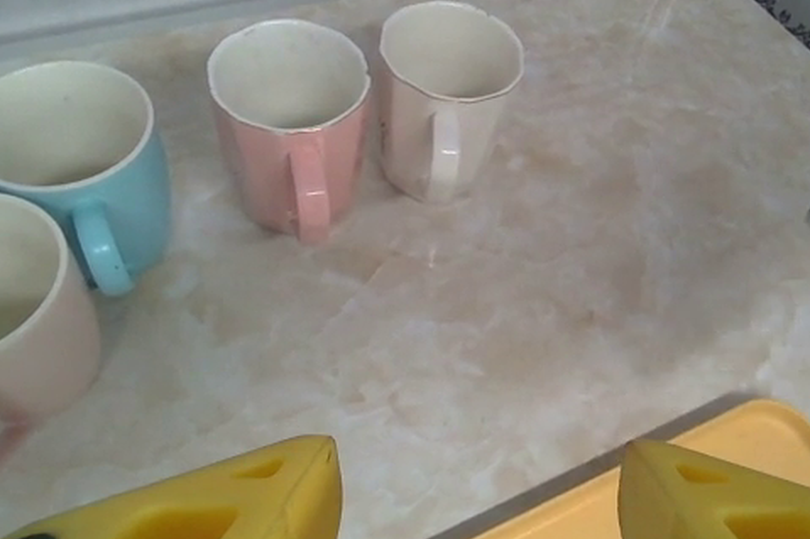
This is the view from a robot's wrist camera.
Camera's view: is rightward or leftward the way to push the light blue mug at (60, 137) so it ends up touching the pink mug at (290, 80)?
rightward
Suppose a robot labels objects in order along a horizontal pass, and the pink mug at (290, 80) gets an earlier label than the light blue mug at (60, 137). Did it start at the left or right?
right
